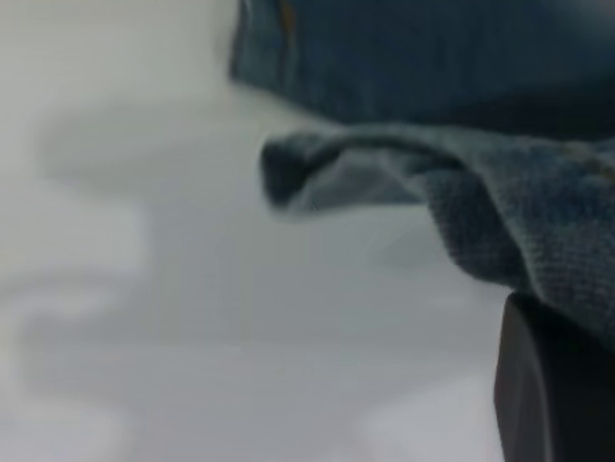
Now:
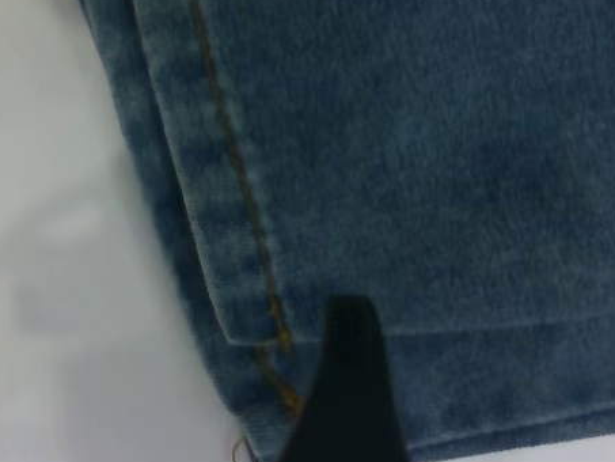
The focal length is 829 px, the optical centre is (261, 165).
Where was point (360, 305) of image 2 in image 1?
on the gripper
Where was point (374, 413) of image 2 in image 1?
on the gripper
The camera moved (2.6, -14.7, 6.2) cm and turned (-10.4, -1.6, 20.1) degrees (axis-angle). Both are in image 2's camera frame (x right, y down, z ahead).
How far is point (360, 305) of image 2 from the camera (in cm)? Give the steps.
Same point in image 1: it moves with the camera, so can't triangulate
Depth: about 11.9 cm
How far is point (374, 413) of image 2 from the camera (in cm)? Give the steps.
Same point in image 1: it moves with the camera, so can't triangulate
Depth: about 9.3 cm
